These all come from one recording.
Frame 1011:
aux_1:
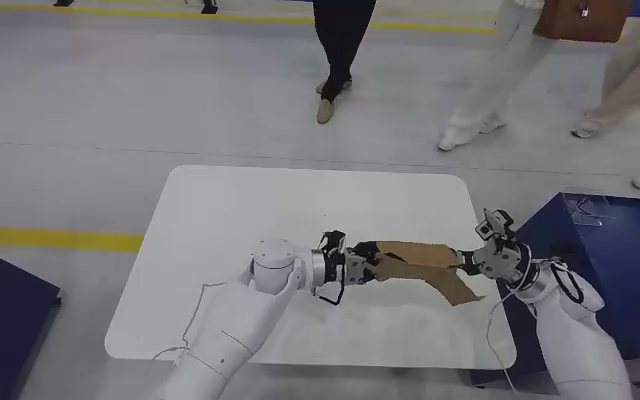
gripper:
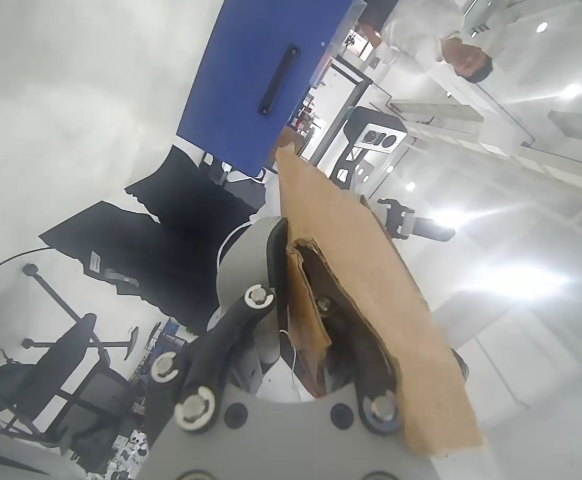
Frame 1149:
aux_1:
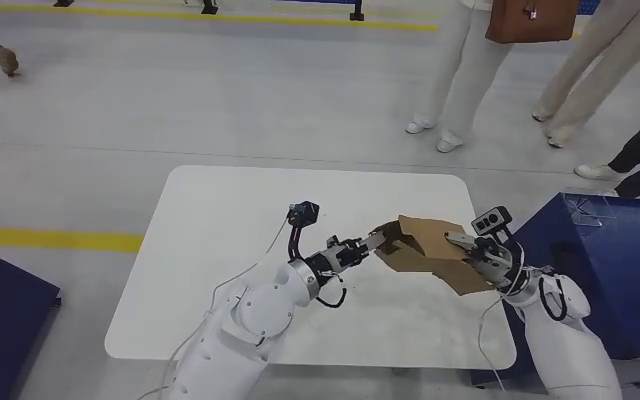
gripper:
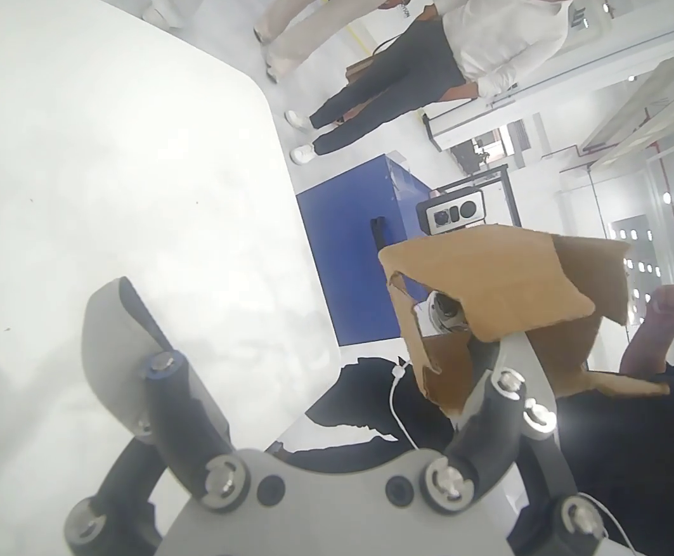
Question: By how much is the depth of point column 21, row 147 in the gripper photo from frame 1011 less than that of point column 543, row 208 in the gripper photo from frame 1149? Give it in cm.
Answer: 552.7 cm

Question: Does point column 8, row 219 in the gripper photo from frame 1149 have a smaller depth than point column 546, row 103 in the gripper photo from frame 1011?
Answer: yep

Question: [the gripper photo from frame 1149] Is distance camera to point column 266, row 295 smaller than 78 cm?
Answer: yep

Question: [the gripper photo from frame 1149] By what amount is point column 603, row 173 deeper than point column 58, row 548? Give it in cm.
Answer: 528.2 cm

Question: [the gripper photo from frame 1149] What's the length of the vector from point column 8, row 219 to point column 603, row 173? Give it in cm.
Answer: 774.5 cm

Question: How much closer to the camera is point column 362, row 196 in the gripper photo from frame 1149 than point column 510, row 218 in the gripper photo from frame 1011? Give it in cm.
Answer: 396.9 cm

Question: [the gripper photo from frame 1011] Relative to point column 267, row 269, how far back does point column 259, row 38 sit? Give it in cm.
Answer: 35.4 cm

